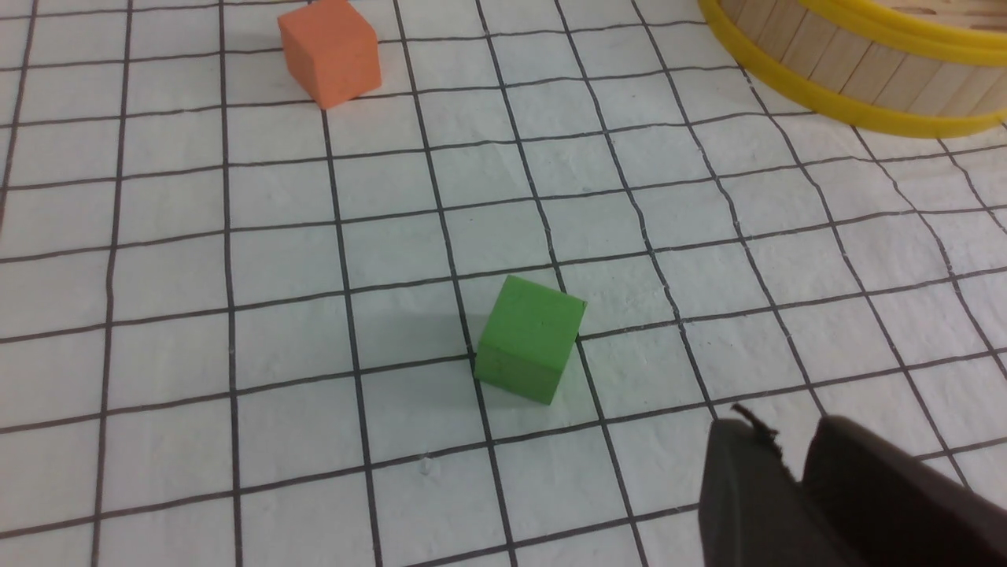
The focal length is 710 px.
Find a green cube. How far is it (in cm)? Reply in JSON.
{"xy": [529, 338], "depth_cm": 27.0}
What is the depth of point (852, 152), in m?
0.395
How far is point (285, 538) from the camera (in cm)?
25.7
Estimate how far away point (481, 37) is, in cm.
41.0
